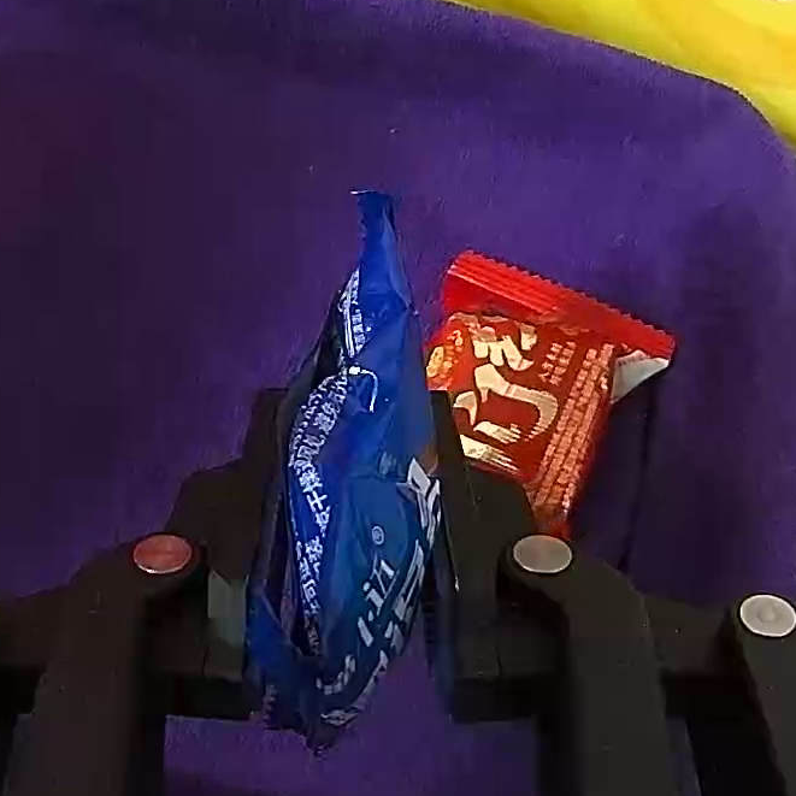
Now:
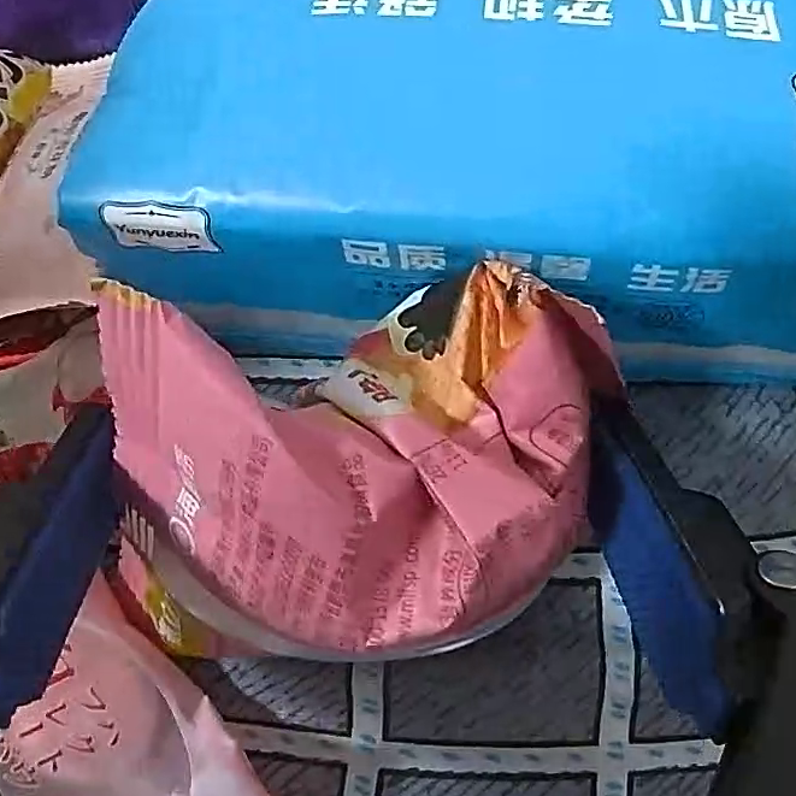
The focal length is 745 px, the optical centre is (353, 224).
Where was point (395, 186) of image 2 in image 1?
out of view
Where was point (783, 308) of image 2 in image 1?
out of view
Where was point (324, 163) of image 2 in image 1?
out of view
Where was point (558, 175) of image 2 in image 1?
out of view
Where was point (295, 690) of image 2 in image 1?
out of view
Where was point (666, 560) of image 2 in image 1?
on the gripper
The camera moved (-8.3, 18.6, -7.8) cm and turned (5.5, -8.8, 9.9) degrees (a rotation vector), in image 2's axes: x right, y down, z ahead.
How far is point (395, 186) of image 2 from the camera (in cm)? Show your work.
Match in image 1: out of view, so can't triangulate
Depth ≈ 10.3 cm
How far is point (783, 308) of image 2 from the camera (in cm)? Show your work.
Match in image 1: out of view, so can't triangulate
Depth ≈ 9.7 cm
